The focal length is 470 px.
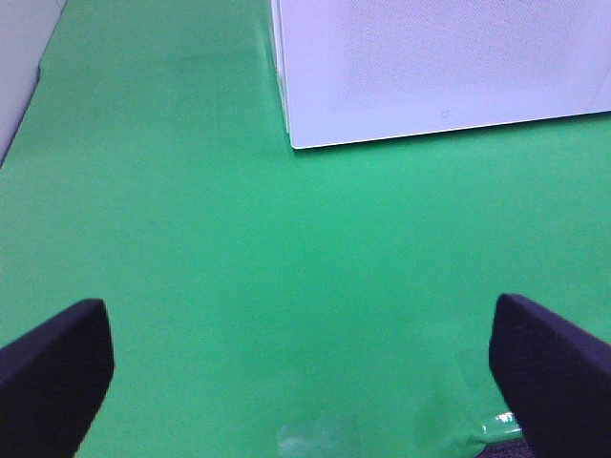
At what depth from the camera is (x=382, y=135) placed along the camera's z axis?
527mm

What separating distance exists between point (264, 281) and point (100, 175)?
245 mm

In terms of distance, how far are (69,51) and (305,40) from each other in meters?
0.48

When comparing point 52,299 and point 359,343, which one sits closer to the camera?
point 359,343

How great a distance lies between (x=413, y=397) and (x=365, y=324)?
6.7 cm

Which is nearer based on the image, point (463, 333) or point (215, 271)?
point (463, 333)

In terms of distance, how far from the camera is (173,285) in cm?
42.8

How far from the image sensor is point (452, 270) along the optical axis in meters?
0.42

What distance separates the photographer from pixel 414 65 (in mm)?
467

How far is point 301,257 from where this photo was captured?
442mm

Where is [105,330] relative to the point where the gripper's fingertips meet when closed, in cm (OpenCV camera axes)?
(-4.9, -0.1, -0.3)

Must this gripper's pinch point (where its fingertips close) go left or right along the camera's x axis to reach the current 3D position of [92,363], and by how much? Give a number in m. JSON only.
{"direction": "left", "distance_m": 0.049}

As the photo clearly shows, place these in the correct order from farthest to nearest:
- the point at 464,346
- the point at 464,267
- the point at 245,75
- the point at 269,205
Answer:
the point at 245,75 > the point at 269,205 > the point at 464,267 > the point at 464,346

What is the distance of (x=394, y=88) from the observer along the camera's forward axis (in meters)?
0.48

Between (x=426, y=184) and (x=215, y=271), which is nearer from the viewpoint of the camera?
(x=215, y=271)

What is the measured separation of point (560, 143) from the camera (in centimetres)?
52.7

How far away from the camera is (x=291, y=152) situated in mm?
542

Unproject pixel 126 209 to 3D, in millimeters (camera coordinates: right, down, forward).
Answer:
(-186, 1, 496)

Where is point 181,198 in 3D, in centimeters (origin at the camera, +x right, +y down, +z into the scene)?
(-13.0, -1.0, 50.2)

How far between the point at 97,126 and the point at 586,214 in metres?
0.56

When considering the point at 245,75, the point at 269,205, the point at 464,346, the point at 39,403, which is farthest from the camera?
the point at 245,75

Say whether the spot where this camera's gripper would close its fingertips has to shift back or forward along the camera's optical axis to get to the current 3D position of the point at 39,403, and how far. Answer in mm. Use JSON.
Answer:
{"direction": "back", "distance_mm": 31}

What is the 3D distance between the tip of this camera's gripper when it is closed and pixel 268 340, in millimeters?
279

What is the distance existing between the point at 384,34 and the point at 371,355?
0.28 meters

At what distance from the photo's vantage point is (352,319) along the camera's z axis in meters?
0.40

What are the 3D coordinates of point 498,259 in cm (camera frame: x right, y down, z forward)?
(17.6, 4.6, 42.9)

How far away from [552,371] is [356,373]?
28.4 centimetres
